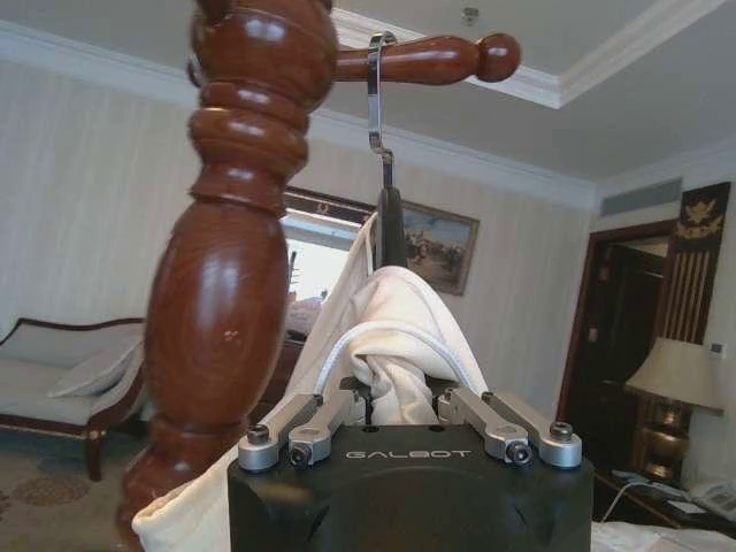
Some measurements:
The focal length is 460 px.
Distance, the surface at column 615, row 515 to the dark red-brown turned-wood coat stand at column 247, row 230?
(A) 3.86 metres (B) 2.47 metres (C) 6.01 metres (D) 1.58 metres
B

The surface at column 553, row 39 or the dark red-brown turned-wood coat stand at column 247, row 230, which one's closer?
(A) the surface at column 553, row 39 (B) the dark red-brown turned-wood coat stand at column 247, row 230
B

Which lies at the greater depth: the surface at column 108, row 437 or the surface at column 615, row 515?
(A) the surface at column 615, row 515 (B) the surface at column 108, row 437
B

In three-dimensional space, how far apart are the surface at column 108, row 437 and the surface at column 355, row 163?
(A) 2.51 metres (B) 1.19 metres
A

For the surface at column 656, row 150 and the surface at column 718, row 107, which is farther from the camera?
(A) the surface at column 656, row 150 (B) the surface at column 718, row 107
A

